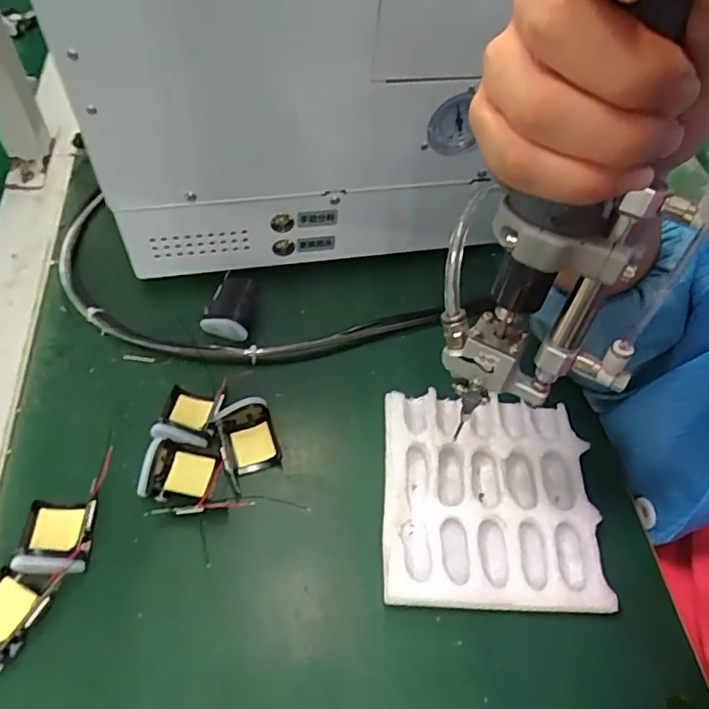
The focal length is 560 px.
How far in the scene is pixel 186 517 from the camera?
0.332m

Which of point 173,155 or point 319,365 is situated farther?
point 173,155

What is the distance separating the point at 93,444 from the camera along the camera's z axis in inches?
14.38

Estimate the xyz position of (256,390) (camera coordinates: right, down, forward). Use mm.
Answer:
(-68, 25, 390)

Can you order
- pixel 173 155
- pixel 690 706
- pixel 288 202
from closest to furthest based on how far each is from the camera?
pixel 690 706, pixel 288 202, pixel 173 155

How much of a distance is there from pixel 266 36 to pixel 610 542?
374 millimetres

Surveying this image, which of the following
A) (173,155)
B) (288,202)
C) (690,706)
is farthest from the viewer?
(173,155)

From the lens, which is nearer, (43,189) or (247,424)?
(247,424)

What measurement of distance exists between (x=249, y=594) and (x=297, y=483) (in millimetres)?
70

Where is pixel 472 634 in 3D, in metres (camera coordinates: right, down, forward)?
(0.066, 0.155, 0.311)

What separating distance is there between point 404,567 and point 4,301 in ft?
1.120

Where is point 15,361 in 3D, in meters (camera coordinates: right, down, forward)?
(-0.234, 0.005, 0.387)

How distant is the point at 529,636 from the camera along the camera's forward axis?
0.312m

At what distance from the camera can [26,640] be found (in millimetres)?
291

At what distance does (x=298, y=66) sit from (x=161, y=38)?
90mm

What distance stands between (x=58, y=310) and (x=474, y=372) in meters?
0.323

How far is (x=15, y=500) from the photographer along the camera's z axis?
0.333 metres

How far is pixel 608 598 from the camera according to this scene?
312mm

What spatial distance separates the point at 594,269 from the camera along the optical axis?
201mm

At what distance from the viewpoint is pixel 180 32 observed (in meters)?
0.330

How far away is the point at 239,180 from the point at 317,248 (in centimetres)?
12.9

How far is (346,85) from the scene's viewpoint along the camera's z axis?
410 millimetres

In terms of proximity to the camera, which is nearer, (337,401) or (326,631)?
(326,631)
